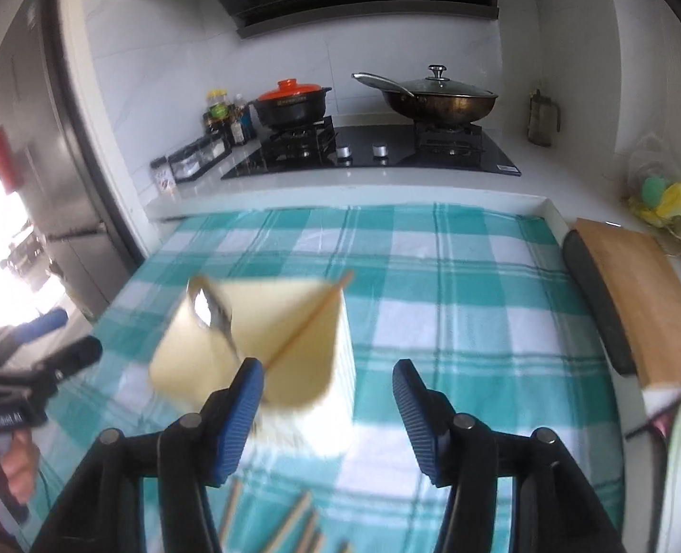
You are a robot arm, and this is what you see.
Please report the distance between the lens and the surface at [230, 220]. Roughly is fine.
63 centimeters or so.
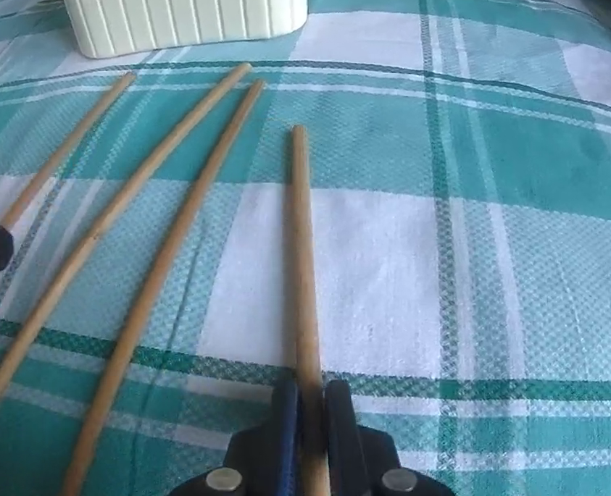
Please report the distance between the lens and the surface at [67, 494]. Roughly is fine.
10 centimeters or so.
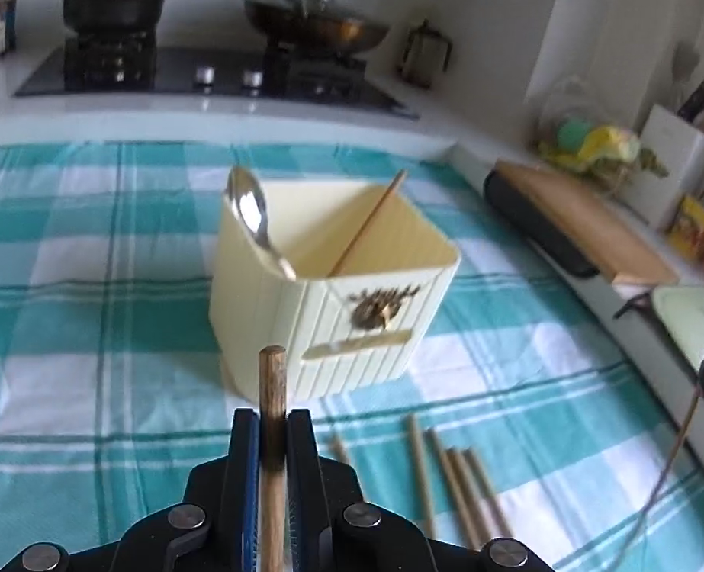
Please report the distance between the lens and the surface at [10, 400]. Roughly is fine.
27 centimeters or so.
